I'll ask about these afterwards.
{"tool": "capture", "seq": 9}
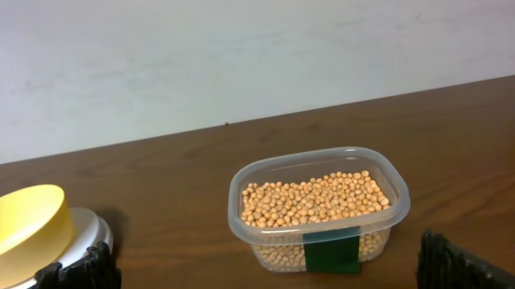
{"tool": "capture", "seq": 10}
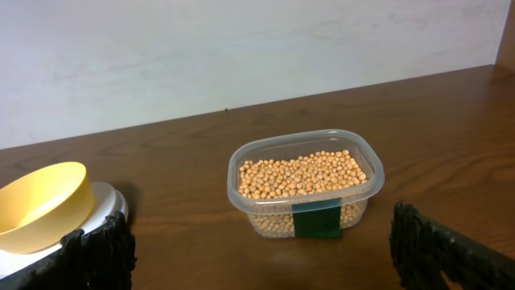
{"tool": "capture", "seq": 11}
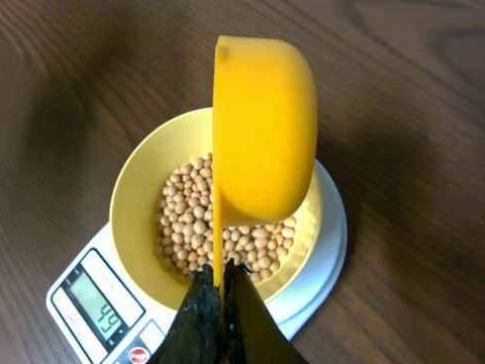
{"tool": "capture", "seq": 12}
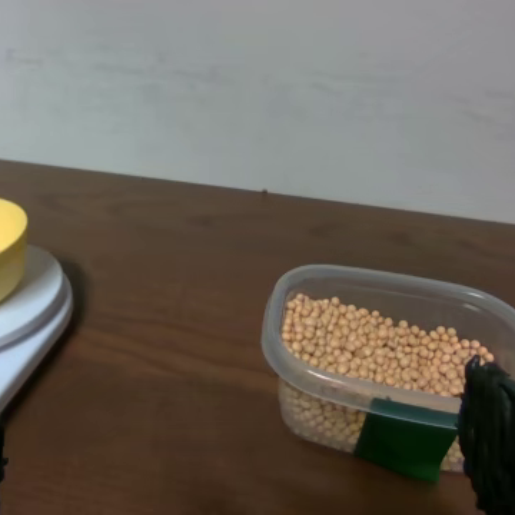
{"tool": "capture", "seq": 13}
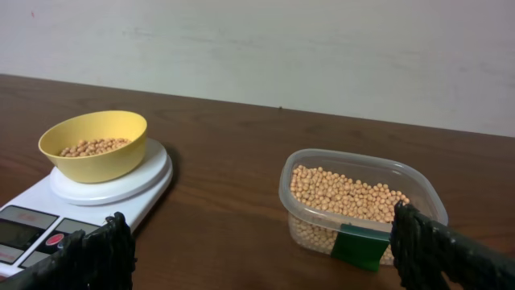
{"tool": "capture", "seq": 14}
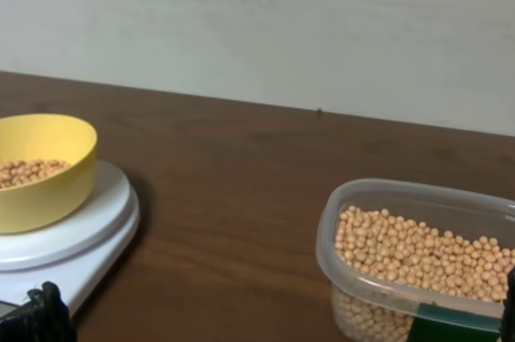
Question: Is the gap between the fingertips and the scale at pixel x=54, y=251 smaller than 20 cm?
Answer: nope

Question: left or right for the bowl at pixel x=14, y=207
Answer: left

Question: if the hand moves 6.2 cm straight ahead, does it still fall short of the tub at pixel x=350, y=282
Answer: yep

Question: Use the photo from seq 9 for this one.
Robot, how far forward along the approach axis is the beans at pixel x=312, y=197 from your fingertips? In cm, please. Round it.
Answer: 19

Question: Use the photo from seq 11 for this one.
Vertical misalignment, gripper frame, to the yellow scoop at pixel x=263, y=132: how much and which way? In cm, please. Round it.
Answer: up by 4

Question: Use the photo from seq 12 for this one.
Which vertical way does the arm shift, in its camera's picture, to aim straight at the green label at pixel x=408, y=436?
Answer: down

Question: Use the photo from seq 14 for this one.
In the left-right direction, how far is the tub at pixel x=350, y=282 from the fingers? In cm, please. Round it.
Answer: right by 4

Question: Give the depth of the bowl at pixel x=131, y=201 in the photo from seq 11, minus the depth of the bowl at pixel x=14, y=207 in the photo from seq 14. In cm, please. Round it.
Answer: -8

